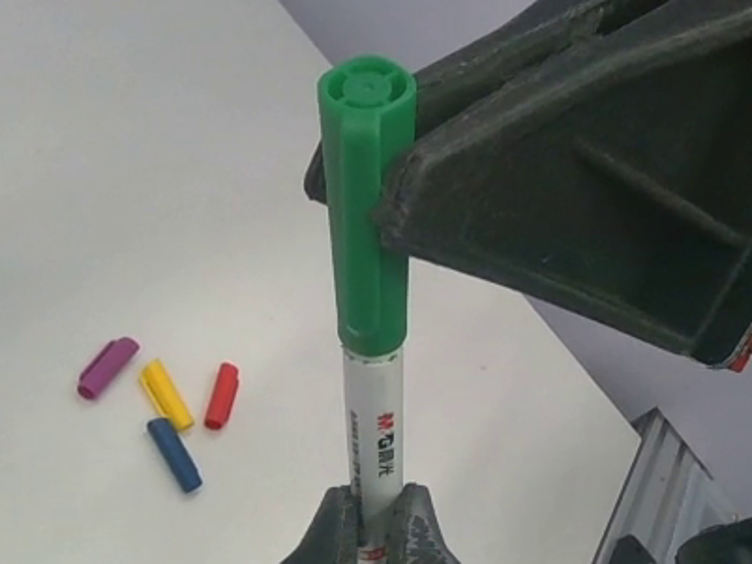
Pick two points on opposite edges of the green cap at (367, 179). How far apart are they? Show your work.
Actual size ≈ 4.4 cm
Endpoints: (367, 57), (367, 356)
Size in pixels = 356 - 57 = 299 px
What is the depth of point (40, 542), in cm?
32.3
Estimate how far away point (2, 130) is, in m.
0.420
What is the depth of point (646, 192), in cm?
12.4
